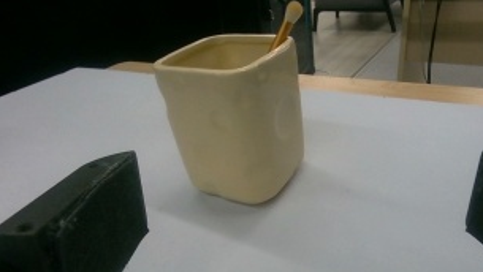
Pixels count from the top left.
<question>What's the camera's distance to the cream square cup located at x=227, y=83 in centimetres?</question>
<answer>The camera is 20.9cm from the cream square cup located at x=227, y=83.</answer>
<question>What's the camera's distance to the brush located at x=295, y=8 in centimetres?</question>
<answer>The camera is 24.2cm from the brush located at x=295, y=8.</answer>
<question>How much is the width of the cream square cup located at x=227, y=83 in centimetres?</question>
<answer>9.9cm or so.</answer>
